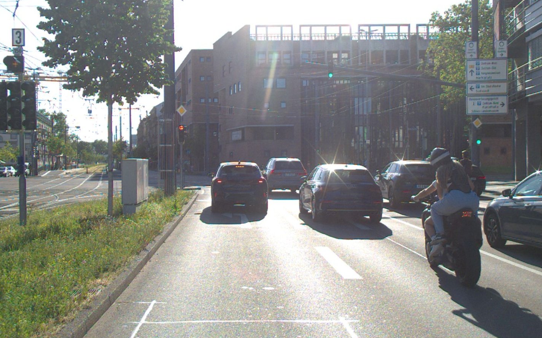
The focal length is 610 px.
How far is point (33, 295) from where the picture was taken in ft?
21.5

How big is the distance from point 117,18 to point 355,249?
6.65m

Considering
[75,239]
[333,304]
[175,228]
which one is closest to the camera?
[333,304]

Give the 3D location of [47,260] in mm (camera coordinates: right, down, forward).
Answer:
(-3112, 1217, 8513)

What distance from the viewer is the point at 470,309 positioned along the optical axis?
6.51 metres

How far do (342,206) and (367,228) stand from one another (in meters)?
1.10

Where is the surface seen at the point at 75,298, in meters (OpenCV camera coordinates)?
(-1.97, 1.24, 6.16)

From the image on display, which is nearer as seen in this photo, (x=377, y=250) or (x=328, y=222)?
(x=377, y=250)

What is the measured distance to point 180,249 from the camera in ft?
34.6

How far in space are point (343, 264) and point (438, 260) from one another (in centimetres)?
152

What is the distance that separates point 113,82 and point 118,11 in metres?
1.51

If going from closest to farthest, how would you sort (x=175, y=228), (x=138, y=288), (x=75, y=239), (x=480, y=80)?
(x=138, y=288) → (x=75, y=239) → (x=175, y=228) → (x=480, y=80)

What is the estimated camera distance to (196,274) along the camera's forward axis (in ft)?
27.2

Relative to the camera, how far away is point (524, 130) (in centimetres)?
4133

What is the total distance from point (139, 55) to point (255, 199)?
6246mm

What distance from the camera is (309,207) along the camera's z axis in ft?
55.1

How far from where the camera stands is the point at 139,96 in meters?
13.6

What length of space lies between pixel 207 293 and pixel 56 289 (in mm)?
1730

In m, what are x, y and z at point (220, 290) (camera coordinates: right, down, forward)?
(-0.60, 1.38, 7.30)

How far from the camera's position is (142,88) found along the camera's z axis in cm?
1297

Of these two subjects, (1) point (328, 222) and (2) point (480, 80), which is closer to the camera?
(1) point (328, 222)

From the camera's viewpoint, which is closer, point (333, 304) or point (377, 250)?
point (333, 304)

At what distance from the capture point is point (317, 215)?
50.3 feet
